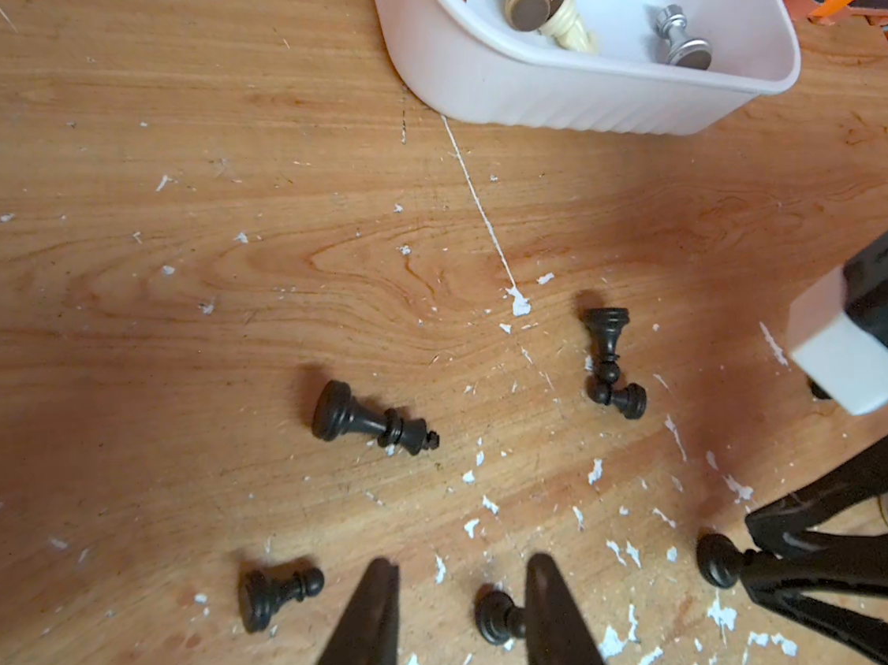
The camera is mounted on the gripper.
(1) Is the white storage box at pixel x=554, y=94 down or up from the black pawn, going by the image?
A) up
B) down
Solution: A
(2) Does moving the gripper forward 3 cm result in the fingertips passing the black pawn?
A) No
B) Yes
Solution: A
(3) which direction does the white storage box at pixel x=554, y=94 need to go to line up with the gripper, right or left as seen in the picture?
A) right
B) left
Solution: B
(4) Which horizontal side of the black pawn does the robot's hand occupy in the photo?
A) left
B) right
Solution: A
